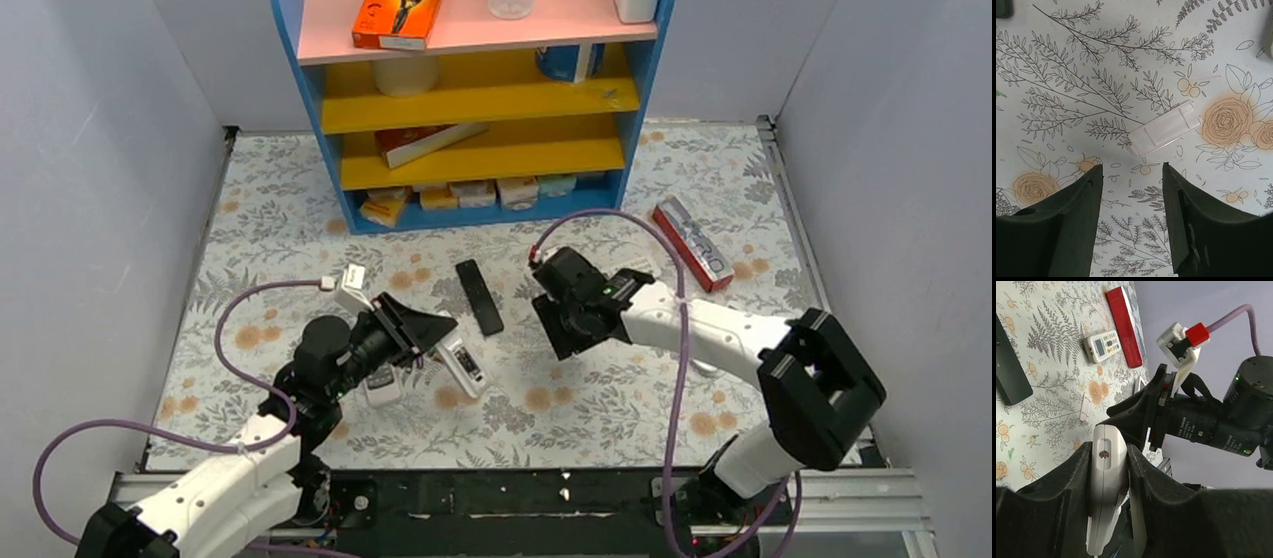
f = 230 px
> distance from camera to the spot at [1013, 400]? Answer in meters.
0.24
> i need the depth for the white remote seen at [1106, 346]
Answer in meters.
0.44
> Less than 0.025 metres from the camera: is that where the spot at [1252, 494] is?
No
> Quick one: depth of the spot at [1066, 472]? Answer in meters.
0.09
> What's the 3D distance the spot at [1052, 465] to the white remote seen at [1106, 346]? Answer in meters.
0.26
